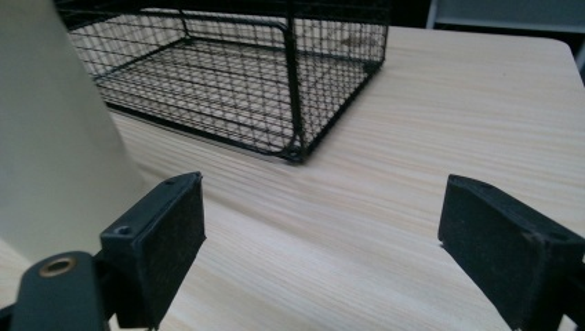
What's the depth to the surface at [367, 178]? Its depth is about 0.217 metres.
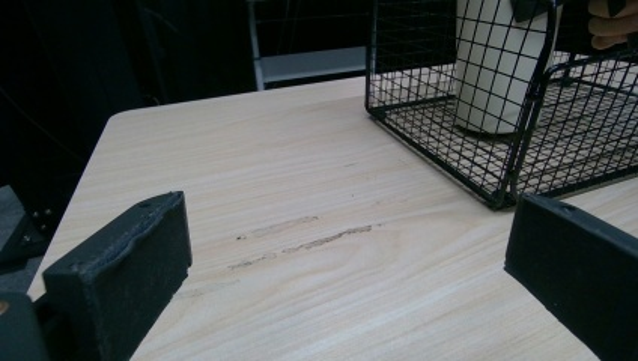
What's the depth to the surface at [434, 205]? Its depth is about 0.247 metres.
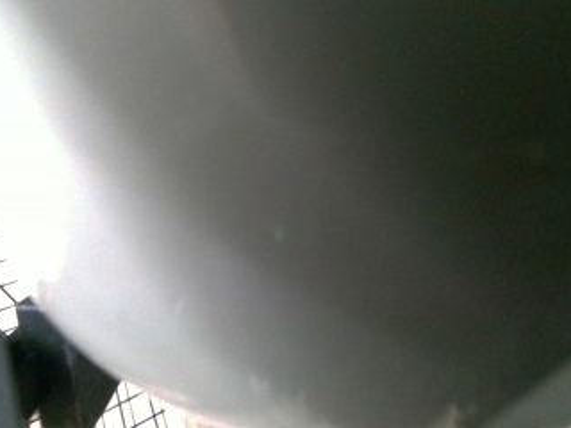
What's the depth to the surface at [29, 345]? Its depth is about 0.069 metres.
